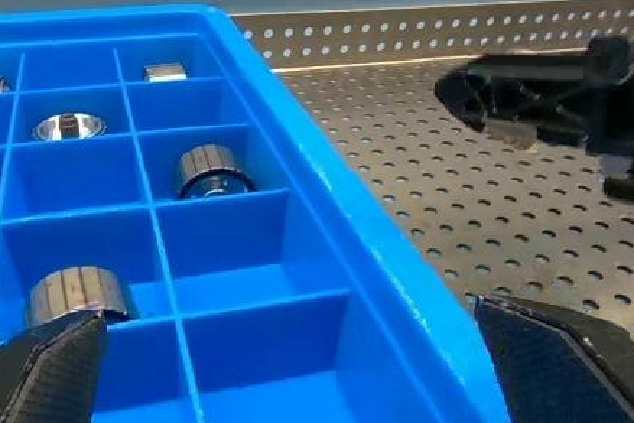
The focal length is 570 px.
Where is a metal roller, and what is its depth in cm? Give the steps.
Pixel: (87, 288)
Edge pixels: (31, 297), (128, 293)
Span in the image = √((128 - 31)² + (297 - 293)²) = 97 px
True span ≈ 2.9 cm
Depth = focal length × true span / span in the image = 570 × 2.9 / 97 = 17.0 cm
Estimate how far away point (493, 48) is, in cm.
46.5
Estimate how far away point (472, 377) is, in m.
0.120
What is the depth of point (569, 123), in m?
0.163
